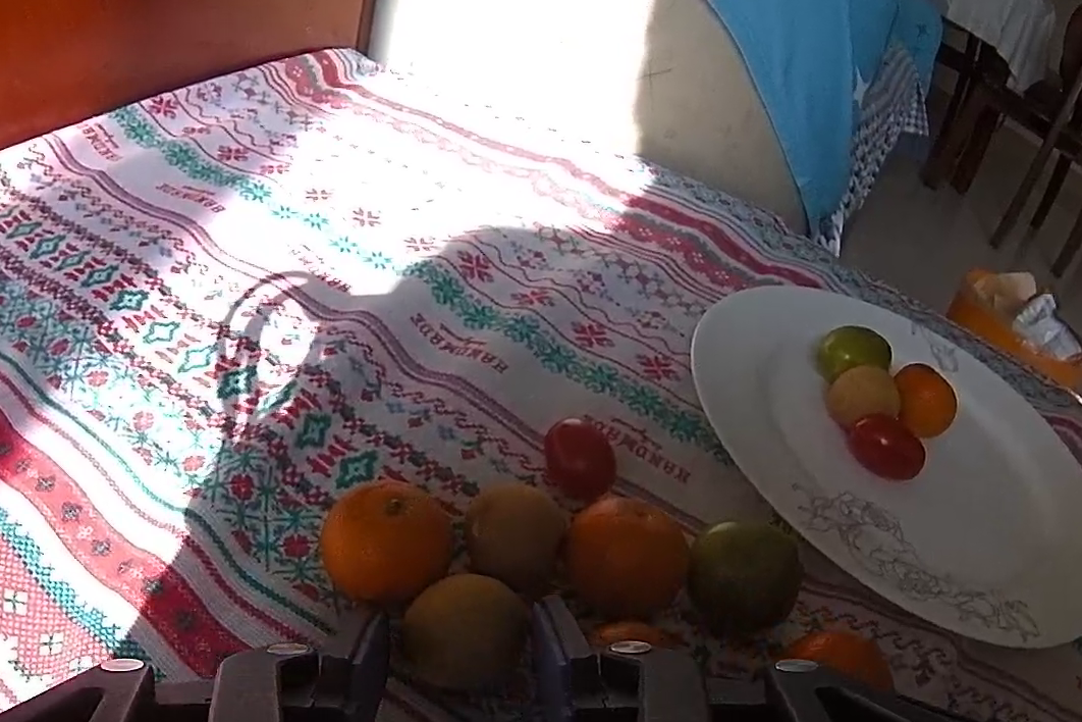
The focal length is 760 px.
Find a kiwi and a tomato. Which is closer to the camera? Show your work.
Kiwi: pixel (466, 617), depth ≈ 16.0 cm
Tomato: pixel (580, 459), depth ≈ 21.8 cm
Depths: 16.0 < 21.8
Closer to the camera: kiwi
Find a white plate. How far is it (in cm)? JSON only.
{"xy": [1006, 525], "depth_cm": 24.4}
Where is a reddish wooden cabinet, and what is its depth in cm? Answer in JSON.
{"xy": [7, 5], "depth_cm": 24.7}
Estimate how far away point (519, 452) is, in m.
0.23
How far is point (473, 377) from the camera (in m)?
0.25
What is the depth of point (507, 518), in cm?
18.5
